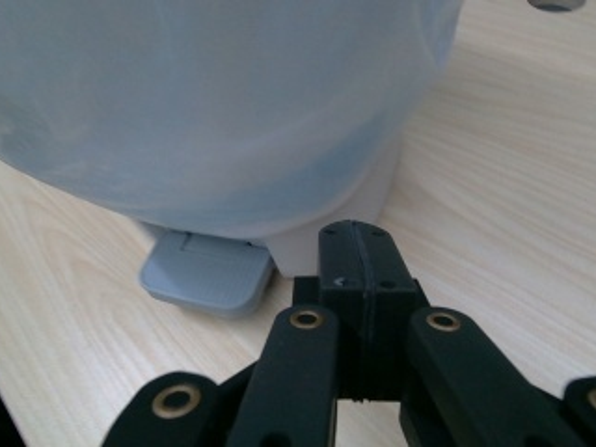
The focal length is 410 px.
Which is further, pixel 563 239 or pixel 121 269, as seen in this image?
pixel 121 269

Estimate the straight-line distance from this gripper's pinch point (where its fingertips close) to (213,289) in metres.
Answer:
0.111

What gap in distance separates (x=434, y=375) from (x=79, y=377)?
0.717 feet

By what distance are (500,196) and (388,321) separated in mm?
203

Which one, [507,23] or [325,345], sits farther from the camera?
[507,23]

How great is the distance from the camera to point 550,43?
1.068ft

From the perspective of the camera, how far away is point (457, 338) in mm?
67

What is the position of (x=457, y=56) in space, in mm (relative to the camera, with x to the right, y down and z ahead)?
(133, -139, 331)

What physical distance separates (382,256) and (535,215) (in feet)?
0.621

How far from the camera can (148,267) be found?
0.216 m

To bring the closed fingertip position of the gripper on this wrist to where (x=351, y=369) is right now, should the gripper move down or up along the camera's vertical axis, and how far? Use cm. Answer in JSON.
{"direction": "down", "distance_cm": 2.3}

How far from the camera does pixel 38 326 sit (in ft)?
0.790

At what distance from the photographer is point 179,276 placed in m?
0.211

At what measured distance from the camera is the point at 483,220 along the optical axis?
9.47 inches

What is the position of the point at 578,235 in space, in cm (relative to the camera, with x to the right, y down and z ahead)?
(16.1, 0.7, 22.6)

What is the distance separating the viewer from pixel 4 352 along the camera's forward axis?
0.767 feet

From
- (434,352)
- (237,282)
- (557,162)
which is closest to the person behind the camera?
(434,352)

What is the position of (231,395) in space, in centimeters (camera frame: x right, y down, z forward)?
(-1.0, 2.7, 6.4)

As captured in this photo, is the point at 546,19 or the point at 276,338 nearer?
the point at 276,338

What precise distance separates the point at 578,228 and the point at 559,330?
66 mm

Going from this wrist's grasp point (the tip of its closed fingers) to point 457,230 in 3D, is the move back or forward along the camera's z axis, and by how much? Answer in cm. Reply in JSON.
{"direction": "forward", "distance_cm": 12.9}

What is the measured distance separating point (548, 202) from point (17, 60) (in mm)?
264

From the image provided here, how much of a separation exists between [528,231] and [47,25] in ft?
0.796

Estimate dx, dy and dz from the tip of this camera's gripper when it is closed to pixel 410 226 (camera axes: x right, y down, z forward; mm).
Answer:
(57, -5, 135)

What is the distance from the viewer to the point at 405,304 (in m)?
0.079

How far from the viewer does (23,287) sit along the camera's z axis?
0.846ft

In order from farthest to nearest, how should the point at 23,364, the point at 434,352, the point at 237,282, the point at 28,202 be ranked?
the point at 28,202, the point at 23,364, the point at 237,282, the point at 434,352
